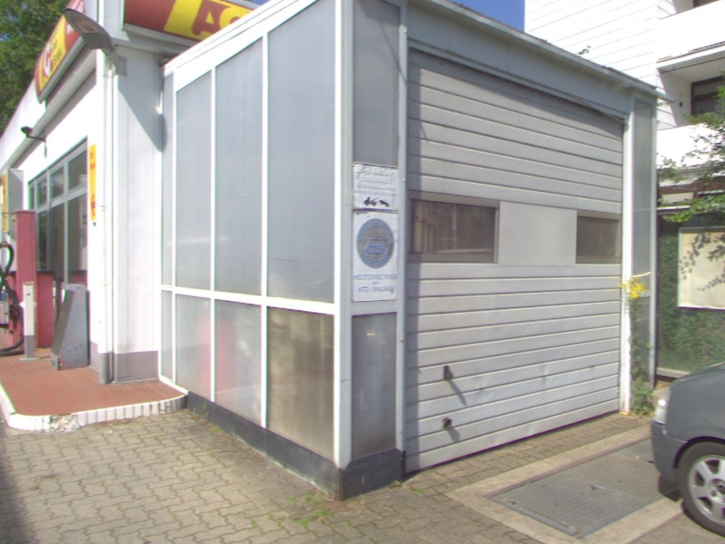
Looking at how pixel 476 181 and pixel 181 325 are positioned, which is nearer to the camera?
pixel 476 181

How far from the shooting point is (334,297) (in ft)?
11.8

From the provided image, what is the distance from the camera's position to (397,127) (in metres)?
3.90

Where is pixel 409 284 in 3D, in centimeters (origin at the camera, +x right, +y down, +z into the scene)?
(35, 9, 406)

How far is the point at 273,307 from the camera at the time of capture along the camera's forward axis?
4468 mm

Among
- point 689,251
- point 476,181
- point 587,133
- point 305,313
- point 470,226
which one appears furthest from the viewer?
point 470,226

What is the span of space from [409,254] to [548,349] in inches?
72.5

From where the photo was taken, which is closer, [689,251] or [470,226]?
[689,251]

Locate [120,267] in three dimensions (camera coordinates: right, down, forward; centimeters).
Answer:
(-262, -5, 639)

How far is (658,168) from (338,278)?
4301mm

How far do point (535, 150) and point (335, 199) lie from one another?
2140mm

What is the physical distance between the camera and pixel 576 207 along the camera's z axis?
17.3 ft

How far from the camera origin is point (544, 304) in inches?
197

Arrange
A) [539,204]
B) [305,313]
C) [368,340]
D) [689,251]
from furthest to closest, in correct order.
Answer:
[689,251] > [539,204] > [305,313] > [368,340]

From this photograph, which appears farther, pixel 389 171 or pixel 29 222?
pixel 29 222

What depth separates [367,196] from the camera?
374 cm

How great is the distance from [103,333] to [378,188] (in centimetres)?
408

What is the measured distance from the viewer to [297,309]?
4.06m

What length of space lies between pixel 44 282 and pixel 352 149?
7.39m

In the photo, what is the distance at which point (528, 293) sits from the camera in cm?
486

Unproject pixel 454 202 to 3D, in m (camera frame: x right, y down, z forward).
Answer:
(0.71, -0.52, 4.30)

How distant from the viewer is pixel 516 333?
477cm

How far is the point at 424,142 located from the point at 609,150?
2602mm
